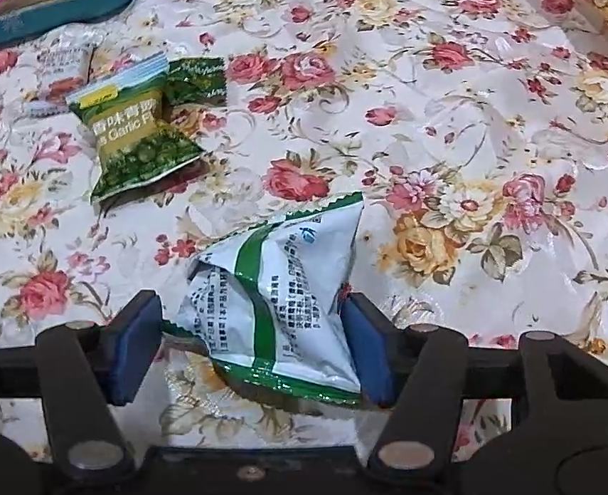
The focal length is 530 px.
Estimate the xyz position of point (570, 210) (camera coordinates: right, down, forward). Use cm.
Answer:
(10.7, -1.2, 19.3)

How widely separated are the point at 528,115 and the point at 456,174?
5.6 cm

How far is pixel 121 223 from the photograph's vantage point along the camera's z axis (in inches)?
8.23

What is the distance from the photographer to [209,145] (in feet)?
0.771

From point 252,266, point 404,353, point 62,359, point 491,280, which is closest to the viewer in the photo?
point 62,359

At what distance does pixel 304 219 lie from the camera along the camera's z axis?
0.138m

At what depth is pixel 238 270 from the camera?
133 millimetres

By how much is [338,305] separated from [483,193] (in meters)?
0.100

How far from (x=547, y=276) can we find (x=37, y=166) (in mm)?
230

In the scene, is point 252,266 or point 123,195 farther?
point 123,195

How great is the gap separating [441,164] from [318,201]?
0.056 metres

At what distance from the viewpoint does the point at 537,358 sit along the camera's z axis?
8.6cm

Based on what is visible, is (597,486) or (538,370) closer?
(597,486)

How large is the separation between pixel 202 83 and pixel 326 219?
0.141 meters

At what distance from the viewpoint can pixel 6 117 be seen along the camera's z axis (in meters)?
0.256

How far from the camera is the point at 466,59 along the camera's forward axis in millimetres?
264

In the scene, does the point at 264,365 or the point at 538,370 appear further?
the point at 264,365

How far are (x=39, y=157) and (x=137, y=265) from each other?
9.2cm

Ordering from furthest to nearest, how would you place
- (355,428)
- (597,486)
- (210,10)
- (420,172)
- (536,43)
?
(210,10) → (536,43) → (420,172) → (355,428) → (597,486)

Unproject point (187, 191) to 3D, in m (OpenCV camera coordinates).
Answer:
(-0.049, -0.023, 0.217)

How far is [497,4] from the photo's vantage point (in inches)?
11.76

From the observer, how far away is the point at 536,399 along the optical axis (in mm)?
73

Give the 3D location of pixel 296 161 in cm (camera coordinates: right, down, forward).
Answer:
(-0.3, -3.6, 22.2)
